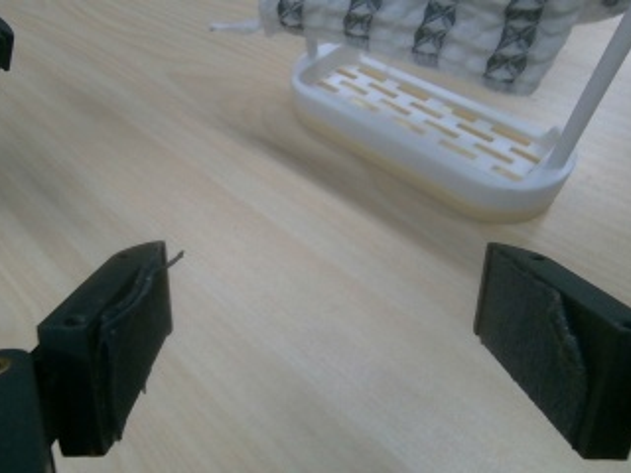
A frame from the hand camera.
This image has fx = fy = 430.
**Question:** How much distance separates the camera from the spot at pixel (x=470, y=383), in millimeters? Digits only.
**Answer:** 176

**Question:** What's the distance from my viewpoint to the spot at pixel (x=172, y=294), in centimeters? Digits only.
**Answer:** 20.2

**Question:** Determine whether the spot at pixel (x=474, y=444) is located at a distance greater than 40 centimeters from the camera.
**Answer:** nope

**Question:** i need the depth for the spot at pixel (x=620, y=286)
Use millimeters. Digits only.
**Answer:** 201

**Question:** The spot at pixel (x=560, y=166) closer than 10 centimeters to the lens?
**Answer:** nope

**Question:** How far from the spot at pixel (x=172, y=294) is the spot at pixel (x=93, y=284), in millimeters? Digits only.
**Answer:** 134

